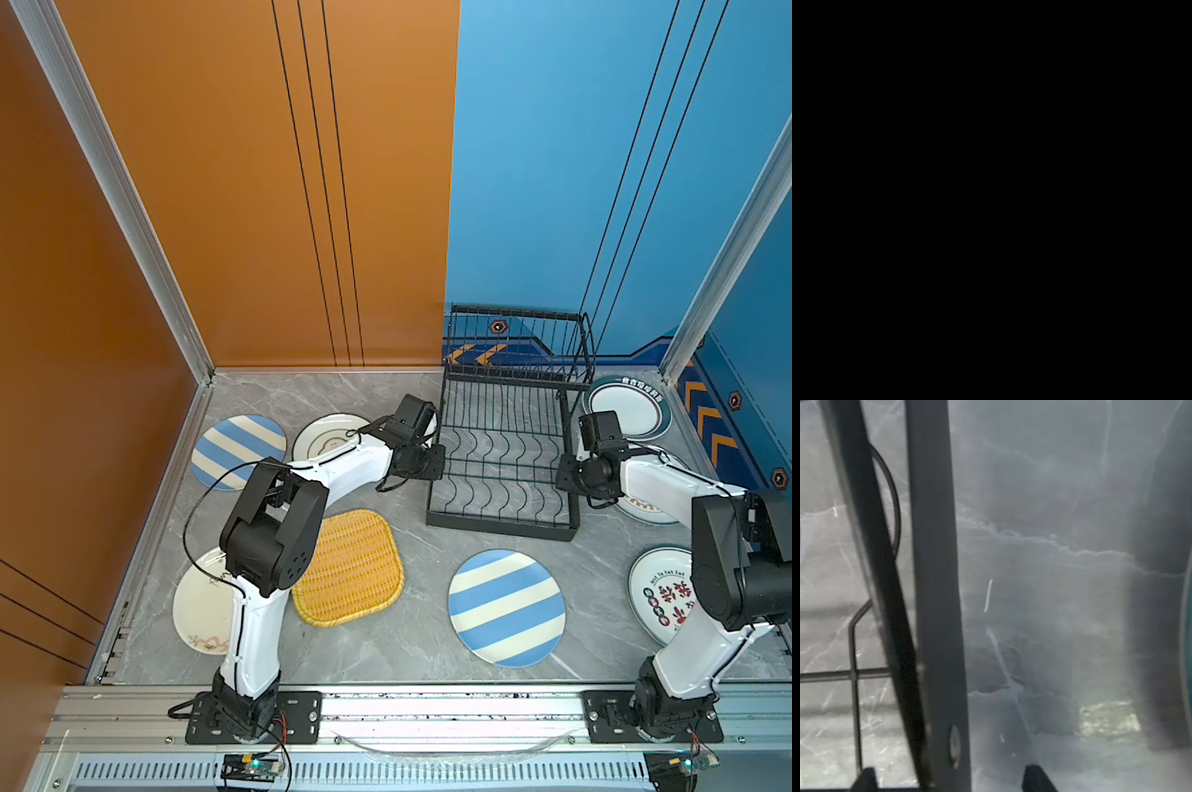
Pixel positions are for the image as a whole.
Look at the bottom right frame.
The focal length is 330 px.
Query: is the camera less than 7 centimeters away from the point at (866, 625)
[A] Yes
[B] No
Result: B
Query: What's the camera's distance to the point at (977, 507)?
[A] 7.6 centimeters
[B] 37.0 centimeters
[C] 21.8 centimeters
[D] 12.9 centimeters
Result: D
Query: What distance is there between the point at (806, 742) and the point at (1008, 603)?
[A] 19.3 centimeters
[B] 9.9 centimeters
Result: B
Query: From where this photo was taken, how far away is the point at (820, 454)?
[A] 13.1 centimeters
[B] 7.2 centimeters
Result: A
Query: Depth reading at the point at (1008, 603)?
[A] 25.7 centimeters
[B] 12.8 centimeters
Result: B
Query: What distance separates the point at (984, 400) from the point at (820, 454)?
[A] 13.0 centimeters
[B] 7.1 centimeters
[C] 2.1 centimeters
[D] 3.8 centimeters
Result: B
